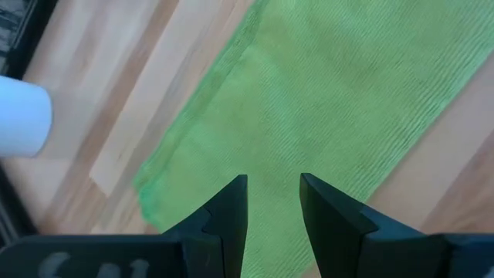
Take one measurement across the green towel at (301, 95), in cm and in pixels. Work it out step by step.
Real size ≈ 15.4 cm
Edges: (230, 39), (393, 168)
Size in the image = √((393 - 230)² + (168 - 39)²) = 208 px
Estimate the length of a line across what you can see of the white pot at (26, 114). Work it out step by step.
Real size ≈ 9.3 cm
Edges: (26, 82), (26, 156)
Size in the image = 156 - 82 = 74 px
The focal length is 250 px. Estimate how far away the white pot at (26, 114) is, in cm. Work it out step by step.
Distance = focal length · real size / size in the image = 250 · 9.3 / 74 = 31.4 cm
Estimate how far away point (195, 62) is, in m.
0.222
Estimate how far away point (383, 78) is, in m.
0.152
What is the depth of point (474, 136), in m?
0.131
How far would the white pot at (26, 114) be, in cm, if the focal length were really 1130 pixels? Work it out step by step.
Distance = focal length · real size / size in the image = 1130 · 9.3 / 74 = 142.0 cm
